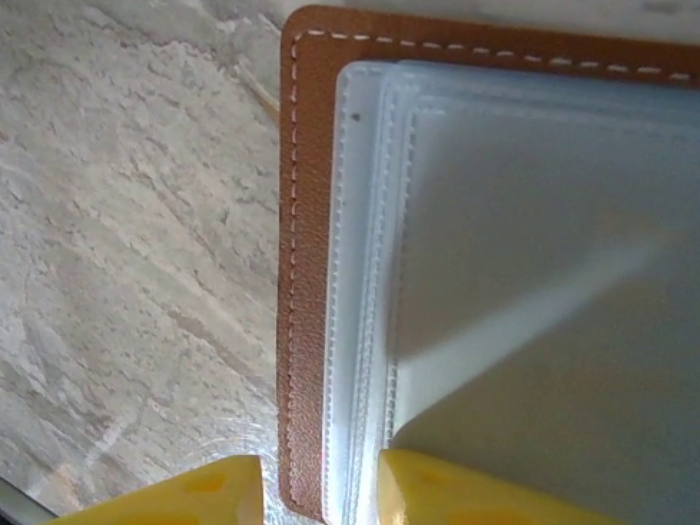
- How far off is the spot at (139, 30) from whoever took this picture?
A) 15.7 cm B) 9.6 cm C) 25.8 cm D) 5.9 cm
- B
- Find which of the spot at (694, 309) and the spot at (182, 25) lies farther from the camera.
A) the spot at (182, 25) B) the spot at (694, 309)
- A
- Between the spot at (171, 56) and the spot at (414, 75), how far is it?
A) 4.9 cm B) 2.5 cm
- A
